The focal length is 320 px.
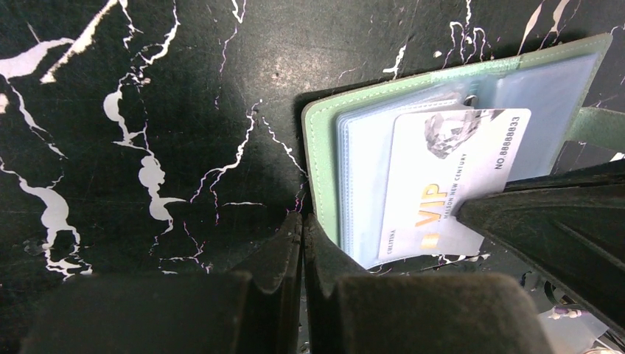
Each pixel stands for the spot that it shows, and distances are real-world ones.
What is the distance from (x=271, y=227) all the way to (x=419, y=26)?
0.103 metres

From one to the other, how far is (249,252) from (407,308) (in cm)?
12.7

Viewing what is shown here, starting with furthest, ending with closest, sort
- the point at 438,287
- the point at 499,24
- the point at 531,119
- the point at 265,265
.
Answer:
the point at 531,119 > the point at 499,24 > the point at 265,265 > the point at 438,287

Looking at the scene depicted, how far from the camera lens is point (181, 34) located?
9.4 centimetres

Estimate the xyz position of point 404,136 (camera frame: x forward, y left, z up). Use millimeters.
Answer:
(129, -40, 18)

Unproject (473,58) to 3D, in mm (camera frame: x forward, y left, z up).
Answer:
(137, -72, 53)

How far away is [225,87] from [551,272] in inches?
6.01

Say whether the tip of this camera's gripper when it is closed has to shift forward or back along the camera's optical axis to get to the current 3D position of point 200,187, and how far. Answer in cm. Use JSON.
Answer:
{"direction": "back", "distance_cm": 2.6}

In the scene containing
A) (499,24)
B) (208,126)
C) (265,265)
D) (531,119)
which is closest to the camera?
(265,265)

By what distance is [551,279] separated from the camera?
0.136 meters

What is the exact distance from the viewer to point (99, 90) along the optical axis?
94mm

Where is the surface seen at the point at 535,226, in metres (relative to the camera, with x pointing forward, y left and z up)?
(0.134, -0.098, -0.020)

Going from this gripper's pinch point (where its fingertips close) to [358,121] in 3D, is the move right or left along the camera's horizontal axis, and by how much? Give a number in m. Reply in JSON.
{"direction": "right", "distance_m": 0.022}

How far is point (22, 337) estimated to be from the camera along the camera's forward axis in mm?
131

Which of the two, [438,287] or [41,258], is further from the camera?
[41,258]

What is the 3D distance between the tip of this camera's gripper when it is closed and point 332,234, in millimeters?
19

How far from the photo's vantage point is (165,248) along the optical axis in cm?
13.3

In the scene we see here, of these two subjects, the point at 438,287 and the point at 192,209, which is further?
the point at 192,209

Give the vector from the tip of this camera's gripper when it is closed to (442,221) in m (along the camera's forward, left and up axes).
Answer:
(0.011, -0.071, -0.003)

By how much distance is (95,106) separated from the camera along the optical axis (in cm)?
9.6

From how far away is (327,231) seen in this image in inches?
6.06

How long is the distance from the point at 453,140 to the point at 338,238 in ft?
0.228

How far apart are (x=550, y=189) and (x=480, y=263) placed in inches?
5.18

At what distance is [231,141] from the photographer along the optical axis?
118 millimetres

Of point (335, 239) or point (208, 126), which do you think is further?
point (335, 239)

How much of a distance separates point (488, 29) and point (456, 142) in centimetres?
4.9

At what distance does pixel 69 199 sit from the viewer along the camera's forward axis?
10.8cm
